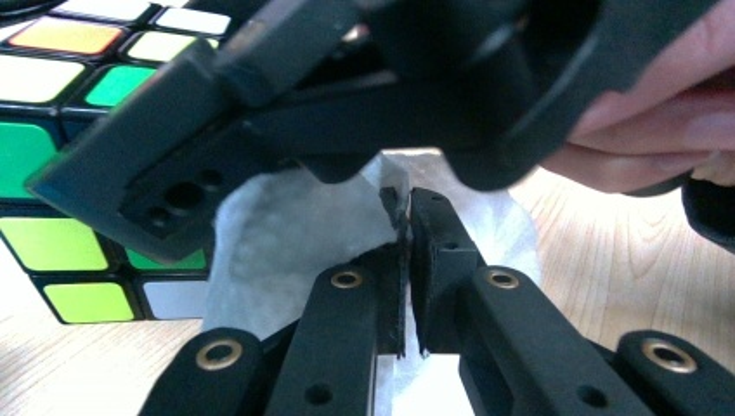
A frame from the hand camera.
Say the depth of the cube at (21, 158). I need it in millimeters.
51 millimeters
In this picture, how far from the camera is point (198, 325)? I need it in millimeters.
154 millimeters
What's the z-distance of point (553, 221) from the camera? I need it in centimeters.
21 centimeters
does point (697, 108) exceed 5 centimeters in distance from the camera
yes
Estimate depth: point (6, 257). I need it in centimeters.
17 centimeters
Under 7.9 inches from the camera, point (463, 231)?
yes
